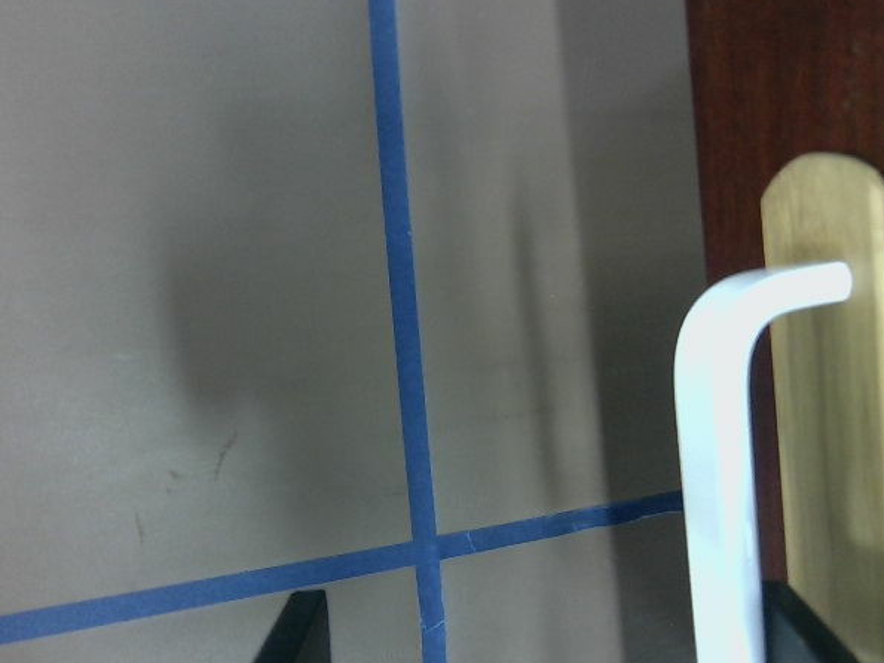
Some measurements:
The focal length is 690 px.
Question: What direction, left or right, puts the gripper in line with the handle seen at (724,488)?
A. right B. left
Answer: A

